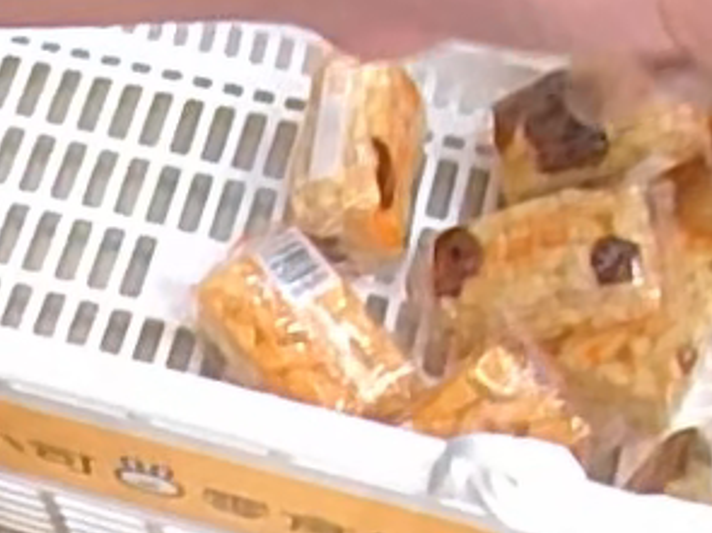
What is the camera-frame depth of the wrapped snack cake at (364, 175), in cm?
54.0
